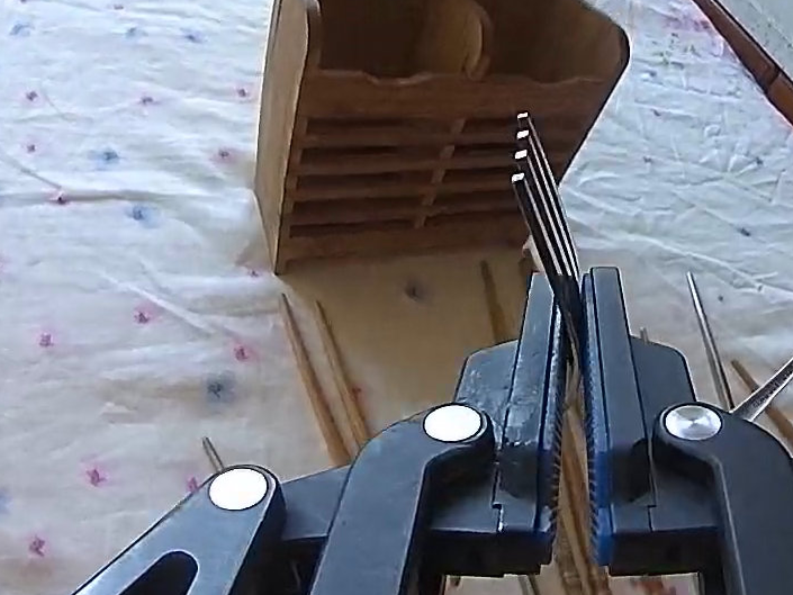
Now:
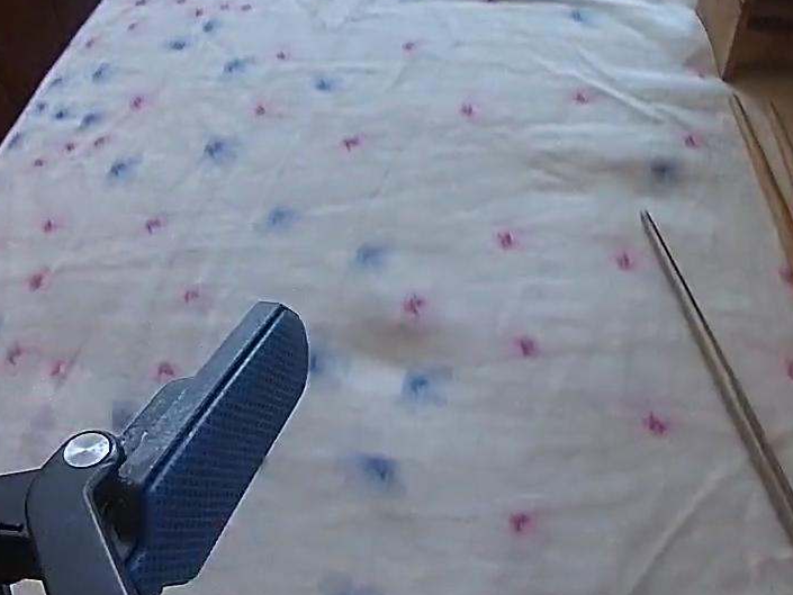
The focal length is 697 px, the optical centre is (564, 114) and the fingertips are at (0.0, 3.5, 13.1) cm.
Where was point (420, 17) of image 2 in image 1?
[0, 228]
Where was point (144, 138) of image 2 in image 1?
out of view
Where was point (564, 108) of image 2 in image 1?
[127, 330]
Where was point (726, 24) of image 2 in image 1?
[272, 222]
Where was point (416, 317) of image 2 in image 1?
[41, 556]
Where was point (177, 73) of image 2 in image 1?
out of view
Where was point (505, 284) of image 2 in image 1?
[102, 518]
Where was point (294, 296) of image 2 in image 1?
out of view
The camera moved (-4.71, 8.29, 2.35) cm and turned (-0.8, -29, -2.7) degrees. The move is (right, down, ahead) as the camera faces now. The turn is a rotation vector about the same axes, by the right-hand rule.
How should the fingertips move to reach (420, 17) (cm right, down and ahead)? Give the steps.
In image 1: (0, 228)
Lens distortion: too large to triangulate
Depth ≈ 30.9 cm
Right of the camera ≈ -6.5 cm
Down from the camera ≈ -4.4 cm
From the fingertips = (right, down, depth) − fingertips = (-6.5, -4.4, 30.9) − (0.0, 3.5, 13.1) = (-6.5, -7.9, 17.8) cm
Between the fingers? no
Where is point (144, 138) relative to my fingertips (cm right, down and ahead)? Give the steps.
In image 1: out of view, so can't triangulate
Depth ≈ 23.5 cm
Right of the camera ≈ -16.3 cm
Down from the camera ≈ 0.9 cm
From the fingertips = (right, down, depth) − fingertips = (-16.3, 0.9, 23.5) − (0.0, 3.5, 13.1) = (-16.3, -2.6, 10.4) cm
Between the fingers? no
